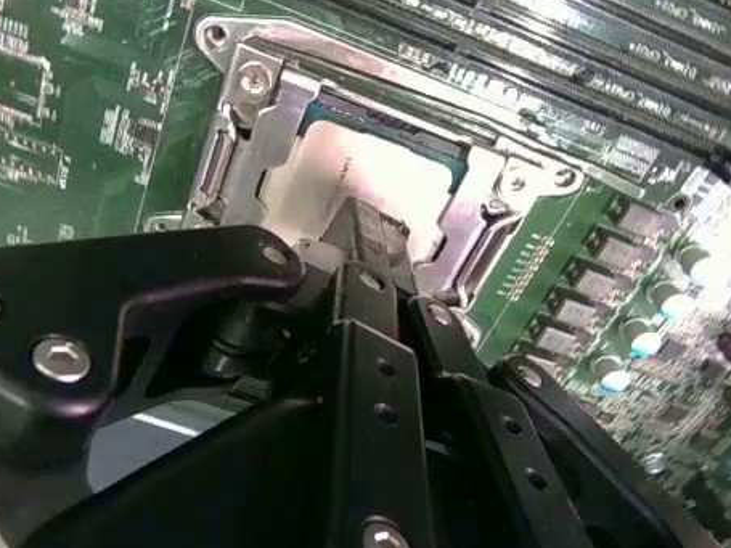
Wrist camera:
Check whether the distance from the camera to the cpu at (309, 177) is below 6 cm. Return a boolean.
false
the depth at the point at (572, 310) (centimeters)? Leave out the unit.
18.4
Let me know the depth of the point at (506, 495). Measure in centimeters. Leave out the unit.
8.2
What's the z-distance of the point at (147, 489) from the camera (centimeters)? Leave out the unit.
6.5
Looking at this photo, what's the depth of the point at (537, 458) (centimeters)? Leave out the unit.
9.2
If you measured from the camera, how much farther would the point at (304, 415) be than the point at (208, 500) (centimeters)? Leave out the unit.
2.0
How distant is the point at (572, 310) from the cpu at (309, 177) (centimeters)? Leave out the unit.
8.3
